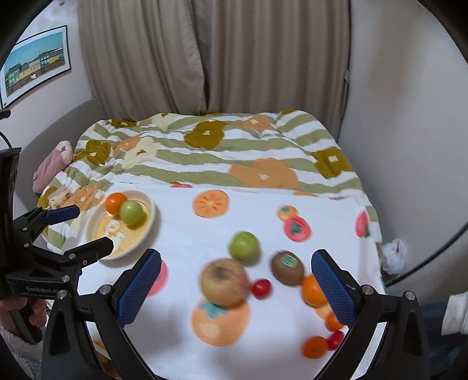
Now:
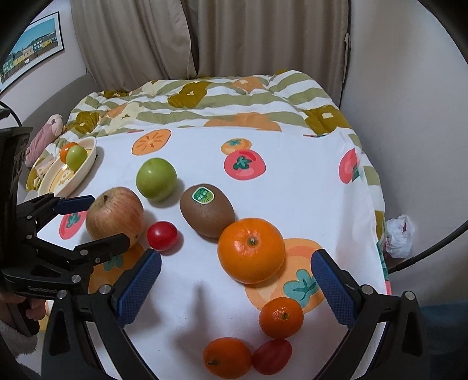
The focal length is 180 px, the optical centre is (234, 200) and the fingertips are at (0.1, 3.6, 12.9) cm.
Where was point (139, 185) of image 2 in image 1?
[232, 252]
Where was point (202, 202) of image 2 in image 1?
[291, 266]
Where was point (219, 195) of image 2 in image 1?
[298, 260]
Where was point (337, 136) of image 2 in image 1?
[353, 200]
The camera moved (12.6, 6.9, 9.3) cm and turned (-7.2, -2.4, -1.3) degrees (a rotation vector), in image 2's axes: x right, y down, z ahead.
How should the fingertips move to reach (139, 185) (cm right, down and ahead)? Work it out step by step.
Match in image 1: (232, 252)
Lens distortion: too large to triangulate
Estimated depth ≈ 19.6 cm
Right of the camera ≈ -11.4 cm
Down from the camera ≈ -1.8 cm
Offset = (right, down, depth) − fingertips = (-11.4, -1.8, 19.6) − (0.1, 3.6, 12.9) = (-11.5, -5.4, 6.7) cm
Would closing now pinch that exact spot? no
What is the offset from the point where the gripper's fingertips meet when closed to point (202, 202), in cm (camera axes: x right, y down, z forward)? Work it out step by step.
Match in image 1: (291, 266)
Lens distortion: too large to triangulate
Estimated depth ≈ 16.9 cm
Right of the camera = (x − centre x) × depth ÷ focal length = (202 − 234) × 16.9 ÷ 180 = -3.0 cm
Down from the camera = (y − centre y) × depth ÷ focal length = (202 − 200) × 16.9 ÷ 180 = 0.2 cm
Offset = (right, down, depth) − fingertips = (-3.0, 0.2, 16.9) − (0.1, 3.6, 12.9) = (-3.1, -3.4, 4.0) cm
Would closing now pinch that exact spot? no
